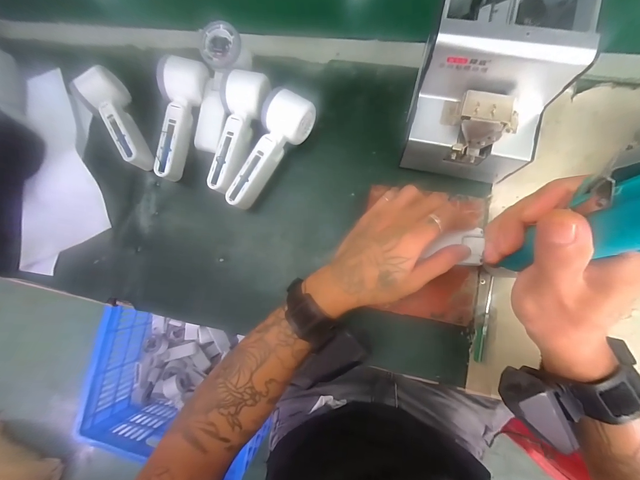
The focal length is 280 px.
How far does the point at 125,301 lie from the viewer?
390mm

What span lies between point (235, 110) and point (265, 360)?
1.029ft

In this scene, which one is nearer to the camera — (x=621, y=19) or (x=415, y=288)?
(x=415, y=288)

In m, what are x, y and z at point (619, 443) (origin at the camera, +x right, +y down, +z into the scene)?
(0.221, 0.150, 0.205)

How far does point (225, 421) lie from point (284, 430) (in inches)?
9.19

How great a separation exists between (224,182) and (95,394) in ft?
2.411

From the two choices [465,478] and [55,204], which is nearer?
[465,478]

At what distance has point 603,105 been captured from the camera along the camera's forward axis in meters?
0.346

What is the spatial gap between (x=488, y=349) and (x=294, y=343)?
23.0cm

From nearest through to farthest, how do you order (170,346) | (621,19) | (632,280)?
(632,280) < (170,346) < (621,19)

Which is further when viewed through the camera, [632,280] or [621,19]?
[621,19]

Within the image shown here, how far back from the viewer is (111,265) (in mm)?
398

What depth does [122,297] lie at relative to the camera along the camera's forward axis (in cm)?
39.0

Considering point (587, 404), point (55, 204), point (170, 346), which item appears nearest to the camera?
point (587, 404)

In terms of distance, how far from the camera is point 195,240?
39.1cm

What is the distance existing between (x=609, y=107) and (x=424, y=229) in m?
0.318

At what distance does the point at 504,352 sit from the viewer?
1.049 feet

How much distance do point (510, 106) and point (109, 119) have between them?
0.484 meters

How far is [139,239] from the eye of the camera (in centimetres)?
40.1

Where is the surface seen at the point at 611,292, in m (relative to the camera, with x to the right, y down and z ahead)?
(0.169, 0.030, 0.161)

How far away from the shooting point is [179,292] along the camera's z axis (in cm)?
38.8

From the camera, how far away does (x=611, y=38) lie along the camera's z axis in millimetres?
1472

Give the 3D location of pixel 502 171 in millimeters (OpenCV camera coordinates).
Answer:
(207, -77, 315)
